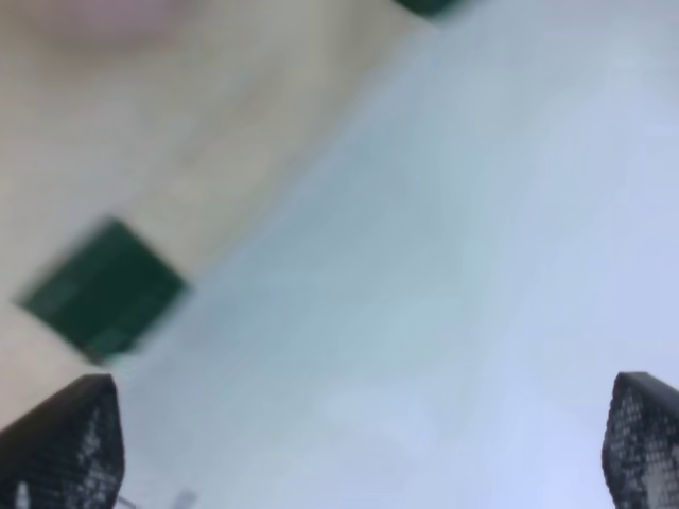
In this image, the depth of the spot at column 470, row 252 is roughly 22 cm.
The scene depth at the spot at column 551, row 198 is 22 cm.
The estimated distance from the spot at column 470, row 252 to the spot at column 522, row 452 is 7 cm.
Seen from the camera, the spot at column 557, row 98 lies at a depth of 22 cm.
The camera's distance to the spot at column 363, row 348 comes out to 24 cm.
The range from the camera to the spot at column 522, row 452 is 23 cm.
